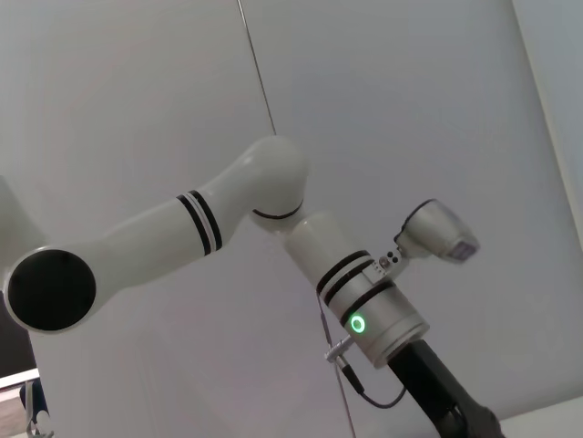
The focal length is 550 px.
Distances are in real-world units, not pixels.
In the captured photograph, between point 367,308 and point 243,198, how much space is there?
6.30 inches

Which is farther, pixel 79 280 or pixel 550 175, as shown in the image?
pixel 550 175

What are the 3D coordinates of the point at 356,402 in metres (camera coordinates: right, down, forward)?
(0.087, 0.269, 0.820)

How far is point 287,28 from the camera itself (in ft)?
2.825

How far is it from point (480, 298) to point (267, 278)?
324 millimetres

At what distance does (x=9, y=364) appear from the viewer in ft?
11.116

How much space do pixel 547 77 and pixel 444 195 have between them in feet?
0.730

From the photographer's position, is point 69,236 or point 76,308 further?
point 69,236

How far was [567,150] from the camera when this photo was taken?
80.3 centimetres

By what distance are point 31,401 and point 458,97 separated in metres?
1.053

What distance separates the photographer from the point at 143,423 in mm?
804

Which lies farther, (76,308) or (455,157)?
(455,157)

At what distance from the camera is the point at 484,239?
84.7cm

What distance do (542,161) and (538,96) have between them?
97 millimetres

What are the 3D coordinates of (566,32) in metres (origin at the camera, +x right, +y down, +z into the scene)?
(0.363, -0.254, 0.753)

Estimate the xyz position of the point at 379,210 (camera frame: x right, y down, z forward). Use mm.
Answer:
(126, -15, 848)

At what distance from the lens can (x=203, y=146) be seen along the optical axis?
0.846m

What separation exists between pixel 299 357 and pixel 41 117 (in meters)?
0.529

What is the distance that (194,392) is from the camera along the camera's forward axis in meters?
0.811

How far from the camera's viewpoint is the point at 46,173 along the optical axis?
2.727 feet

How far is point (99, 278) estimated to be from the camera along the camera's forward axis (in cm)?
45.6
